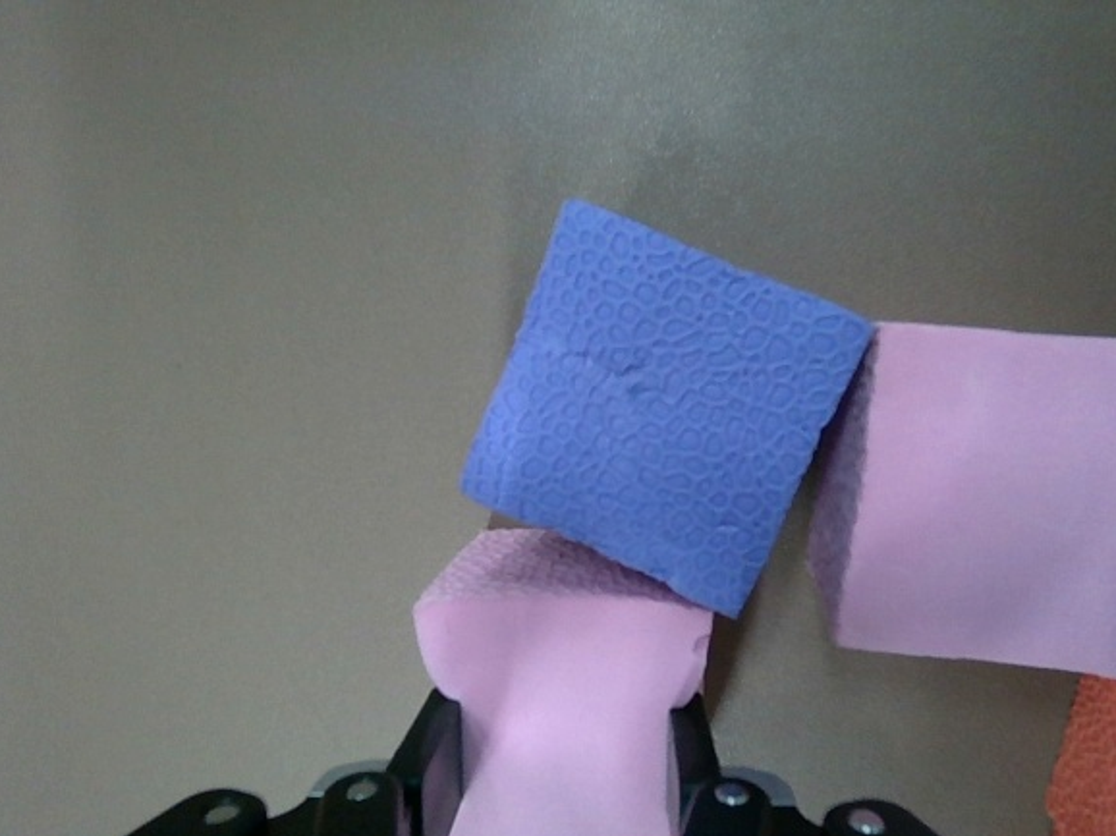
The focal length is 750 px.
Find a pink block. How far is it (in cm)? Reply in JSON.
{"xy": [1020, 502], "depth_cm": 12.6}
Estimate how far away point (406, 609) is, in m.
0.214
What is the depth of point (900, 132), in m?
0.174
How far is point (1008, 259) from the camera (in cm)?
17.5
